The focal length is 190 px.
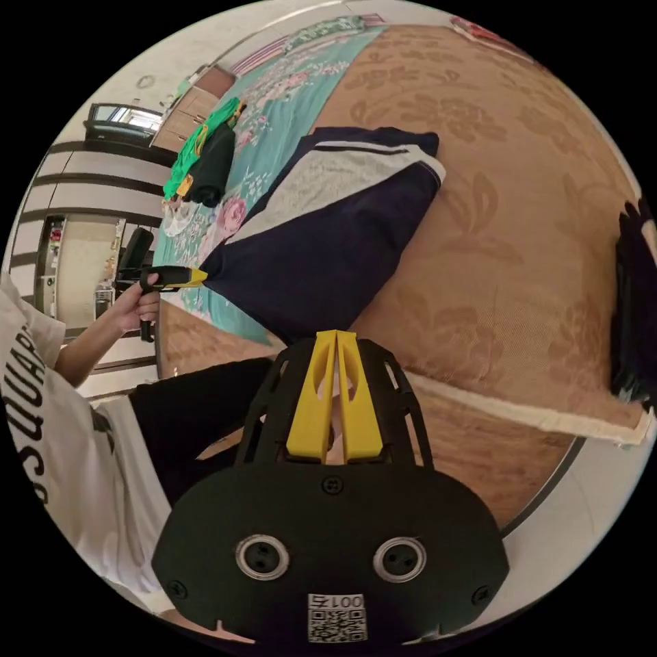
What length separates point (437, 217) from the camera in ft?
0.677

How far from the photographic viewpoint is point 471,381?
18.9 cm

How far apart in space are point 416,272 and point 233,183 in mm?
541

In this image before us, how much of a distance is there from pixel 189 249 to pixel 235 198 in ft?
0.958

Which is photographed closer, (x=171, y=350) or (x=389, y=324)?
(x=389, y=324)

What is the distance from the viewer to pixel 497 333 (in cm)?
17.4

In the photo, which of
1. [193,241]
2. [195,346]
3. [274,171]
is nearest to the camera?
[274,171]

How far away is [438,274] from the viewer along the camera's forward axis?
0.690 ft

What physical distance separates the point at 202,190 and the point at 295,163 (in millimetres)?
264

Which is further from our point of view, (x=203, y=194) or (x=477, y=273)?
(x=203, y=194)

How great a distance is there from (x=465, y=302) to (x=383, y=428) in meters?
0.209

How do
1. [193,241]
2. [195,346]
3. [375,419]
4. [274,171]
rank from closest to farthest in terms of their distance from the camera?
[375,419], [274,171], [193,241], [195,346]

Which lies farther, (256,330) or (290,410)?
(256,330)

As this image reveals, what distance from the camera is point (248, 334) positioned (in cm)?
37.2

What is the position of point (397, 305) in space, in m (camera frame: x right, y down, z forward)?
(0.089, -0.038, 0.233)

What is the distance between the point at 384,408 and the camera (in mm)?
72

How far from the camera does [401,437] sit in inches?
2.40

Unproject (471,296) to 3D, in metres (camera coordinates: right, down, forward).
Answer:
(0.175, -0.046, 0.191)

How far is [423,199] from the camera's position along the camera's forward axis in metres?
0.198

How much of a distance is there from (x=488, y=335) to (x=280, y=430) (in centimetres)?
24.1

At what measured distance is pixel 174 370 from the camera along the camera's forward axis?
7.587ft

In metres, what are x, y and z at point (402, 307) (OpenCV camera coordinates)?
(0.096, -0.035, 0.230)

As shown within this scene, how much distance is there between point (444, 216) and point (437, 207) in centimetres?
1.8
